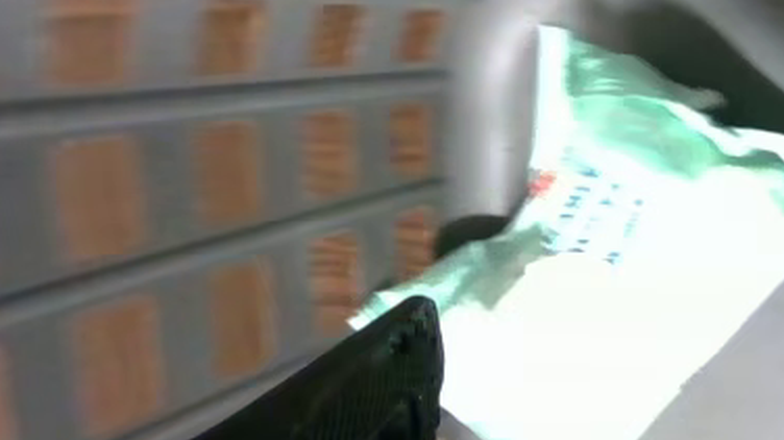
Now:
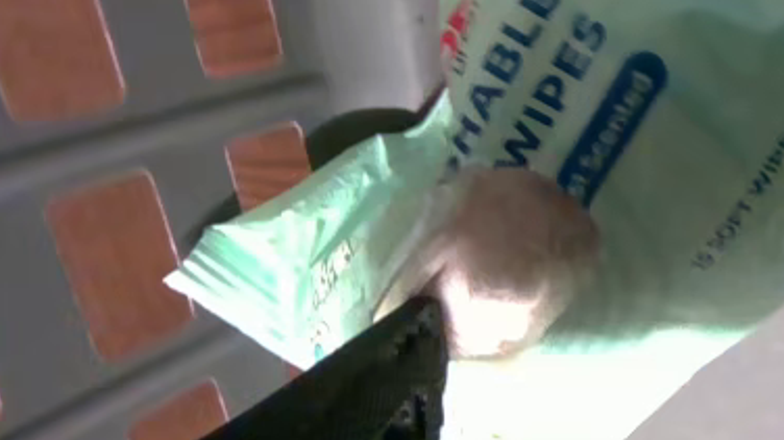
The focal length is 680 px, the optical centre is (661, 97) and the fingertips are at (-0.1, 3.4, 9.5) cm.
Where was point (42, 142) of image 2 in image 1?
[304, 212]
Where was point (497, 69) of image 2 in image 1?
[570, 206]
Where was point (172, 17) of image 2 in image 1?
[381, 143]
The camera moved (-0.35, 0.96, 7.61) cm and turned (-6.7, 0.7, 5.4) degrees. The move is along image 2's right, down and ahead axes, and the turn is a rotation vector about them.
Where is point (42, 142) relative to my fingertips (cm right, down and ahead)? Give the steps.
Match in image 1: (304, 212)
Lens distortion: small
Corrected for the turn = (304, 212) rotated by (6.7, -0.7, -5.4) degrees = (308, 165)
Parallax in x = 308 − 42 = 266 px
Pixels from centre = 308 − 661 = -353 px
Depth = (focal length × move right − pixels from centre × move ahead) ÷ parallax = (680 × (-0.35) − (-353) × 7.61) ÷ 266 = (-238 − (-2686.33)) ÷ 266 = 2448.33 ÷ 266 = 9.2 cm
Right of the camera = (x − centre x) × depth ÷ focal length = (42 − 661) × 9.2 ÷ 680 = -8.4 cm
Down from the camera = (y − centre y) × depth ÷ focal length = (142 − 97) × 9.2 ÷ 680 = 0.6 cm
Offset = (right, down, depth) − fingertips = (-8.4, 0.6, 9.2) − (-0.1, 3.4, 9.5) = (-8.3, -2.8, -0.3) cm
Between the fingers? no
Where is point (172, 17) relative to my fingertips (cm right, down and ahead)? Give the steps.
Match in image 1: (381, 143)
Lens distortion: small
Corrected for the turn = (381, 143) rotated by (6.7, -0.7, -5.4) degrees = (374, 90)
Parallax in x = 374 − 172 = 202 px
Pixels from centre = 374 − 661 = -287 px
Depth = (focal length × move right − pixels from centre × move ahead) ÷ parallax = (680 × (-0.35) − (-287) × 7.61) ÷ 202 = (-238 − (-2184.07)) ÷ 202 = 1946.07 ÷ 202 = 9.6 cm
Right of the camera = (x − centre x) × depth ÷ focal length = (172 − 661) × 9.6 ÷ 680 = -6.9 cm
Down from the camera = (y − centre y) × depth ÷ focal length = (17 − 97) × 9.6 ÷ 680 = -1.1 cm
Offset = (right, down, depth) − fingertips = (-6.9, -1.1, 9.6) − (-0.1, 3.4, 9.5) = (-6.8, -4.5, 0.1) cm
Between the fingers? no
